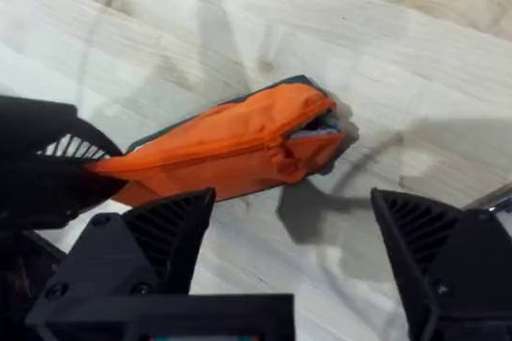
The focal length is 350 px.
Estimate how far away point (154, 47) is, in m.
0.359
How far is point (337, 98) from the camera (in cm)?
30.3
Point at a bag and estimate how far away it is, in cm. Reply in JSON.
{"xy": [248, 147], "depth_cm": 23.3}
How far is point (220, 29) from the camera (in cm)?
33.4
